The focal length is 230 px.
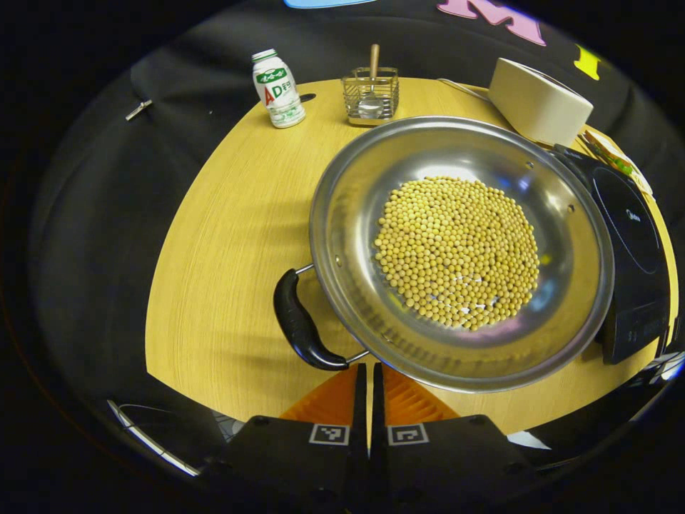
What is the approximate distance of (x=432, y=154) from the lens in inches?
7.92

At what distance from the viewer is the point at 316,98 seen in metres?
0.379

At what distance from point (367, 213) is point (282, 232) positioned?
0.097 metres

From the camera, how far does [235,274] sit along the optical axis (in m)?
0.229

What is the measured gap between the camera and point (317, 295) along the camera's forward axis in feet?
0.678

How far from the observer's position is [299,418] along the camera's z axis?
0.075 meters

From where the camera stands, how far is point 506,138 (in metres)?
0.159

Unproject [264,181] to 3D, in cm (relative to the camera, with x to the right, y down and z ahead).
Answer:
(-10.6, -11.3, 27.8)

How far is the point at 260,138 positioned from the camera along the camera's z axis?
0.331 meters

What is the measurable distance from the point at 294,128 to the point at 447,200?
0.951 feet

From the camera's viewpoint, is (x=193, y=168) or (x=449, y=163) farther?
(x=193, y=168)

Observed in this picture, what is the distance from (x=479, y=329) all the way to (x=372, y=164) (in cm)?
18.8

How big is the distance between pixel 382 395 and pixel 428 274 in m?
0.119

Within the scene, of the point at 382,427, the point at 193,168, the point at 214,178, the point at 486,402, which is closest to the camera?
the point at 382,427

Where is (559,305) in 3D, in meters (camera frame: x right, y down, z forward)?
(0.201, 0.052, 0.137)

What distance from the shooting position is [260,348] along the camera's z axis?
0.194 meters

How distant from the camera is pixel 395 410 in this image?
0.260ft

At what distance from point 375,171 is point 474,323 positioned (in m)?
0.176

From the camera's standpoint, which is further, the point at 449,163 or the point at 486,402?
the point at 449,163

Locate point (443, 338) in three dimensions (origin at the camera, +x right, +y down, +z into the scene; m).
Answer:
(0.078, 0.073, 0.156)

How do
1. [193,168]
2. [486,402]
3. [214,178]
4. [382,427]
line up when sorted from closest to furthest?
[382,427] → [486,402] → [214,178] → [193,168]

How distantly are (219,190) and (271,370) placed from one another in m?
0.277

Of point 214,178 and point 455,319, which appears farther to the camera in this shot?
point 214,178
